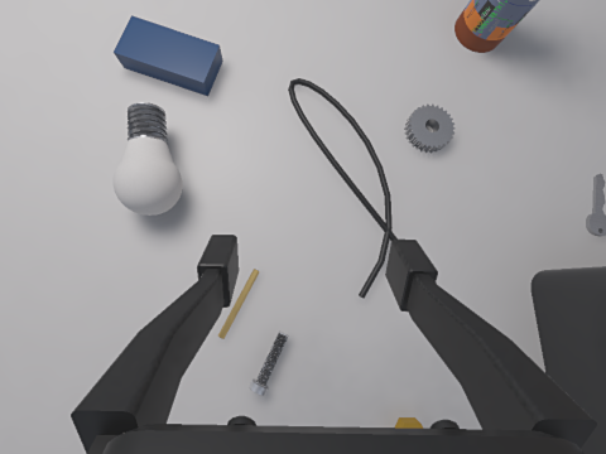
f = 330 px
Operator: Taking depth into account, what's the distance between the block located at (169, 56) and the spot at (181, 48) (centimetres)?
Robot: 1 centimetre.
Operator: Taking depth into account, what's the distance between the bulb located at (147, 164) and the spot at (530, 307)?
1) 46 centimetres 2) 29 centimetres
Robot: 2
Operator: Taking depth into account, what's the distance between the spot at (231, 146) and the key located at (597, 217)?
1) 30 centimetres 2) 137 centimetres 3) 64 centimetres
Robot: 1
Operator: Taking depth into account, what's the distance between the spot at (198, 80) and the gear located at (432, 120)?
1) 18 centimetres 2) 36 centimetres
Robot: 1
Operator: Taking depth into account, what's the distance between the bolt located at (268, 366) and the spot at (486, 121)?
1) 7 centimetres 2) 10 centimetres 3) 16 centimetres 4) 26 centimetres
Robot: 4
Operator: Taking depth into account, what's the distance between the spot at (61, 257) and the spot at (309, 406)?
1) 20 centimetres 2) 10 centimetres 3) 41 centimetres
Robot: 1
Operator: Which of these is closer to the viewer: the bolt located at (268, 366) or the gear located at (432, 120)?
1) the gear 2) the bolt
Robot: 2
